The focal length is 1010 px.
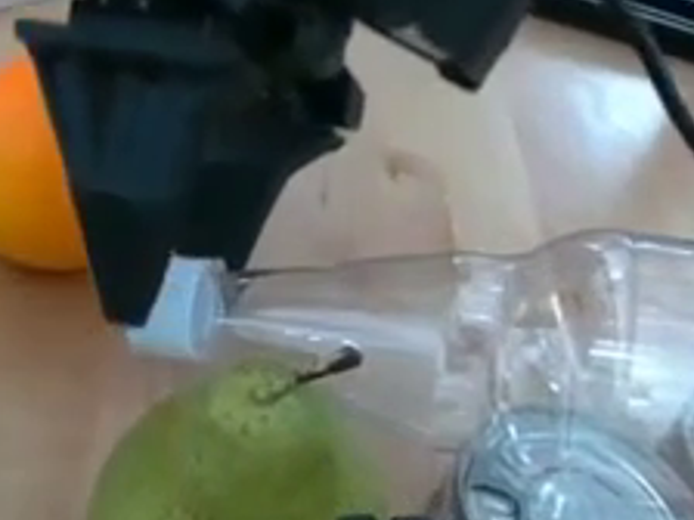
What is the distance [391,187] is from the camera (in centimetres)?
47.0

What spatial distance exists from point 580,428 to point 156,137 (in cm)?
14.2

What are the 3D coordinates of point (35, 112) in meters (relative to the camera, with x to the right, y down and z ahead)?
(-0.099, -0.046, 0.320)

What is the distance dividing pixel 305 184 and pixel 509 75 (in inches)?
7.82

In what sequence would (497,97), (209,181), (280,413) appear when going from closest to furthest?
(280,413)
(209,181)
(497,97)

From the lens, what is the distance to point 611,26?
0.687 metres

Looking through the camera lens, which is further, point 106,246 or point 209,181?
point 209,181

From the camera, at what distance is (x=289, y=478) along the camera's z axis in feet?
0.789

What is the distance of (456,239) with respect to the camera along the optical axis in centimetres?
45.3

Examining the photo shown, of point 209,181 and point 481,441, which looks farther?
point 209,181

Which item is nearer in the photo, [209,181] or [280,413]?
[280,413]

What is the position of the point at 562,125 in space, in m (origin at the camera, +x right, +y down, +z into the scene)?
(0.117, -0.072, 0.570)

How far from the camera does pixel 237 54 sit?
23.8 cm

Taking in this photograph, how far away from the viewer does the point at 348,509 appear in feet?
0.822

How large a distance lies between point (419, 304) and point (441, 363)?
0.058 ft

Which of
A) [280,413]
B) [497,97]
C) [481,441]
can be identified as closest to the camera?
[280,413]

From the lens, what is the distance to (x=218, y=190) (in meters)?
0.324

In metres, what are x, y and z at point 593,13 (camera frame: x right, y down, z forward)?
(0.158, -0.157, 0.680)

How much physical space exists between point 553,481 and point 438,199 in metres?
0.203

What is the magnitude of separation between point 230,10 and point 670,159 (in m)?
0.412

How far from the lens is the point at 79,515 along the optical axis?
282 millimetres

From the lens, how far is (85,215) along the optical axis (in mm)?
252

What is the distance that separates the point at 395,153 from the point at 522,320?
216mm
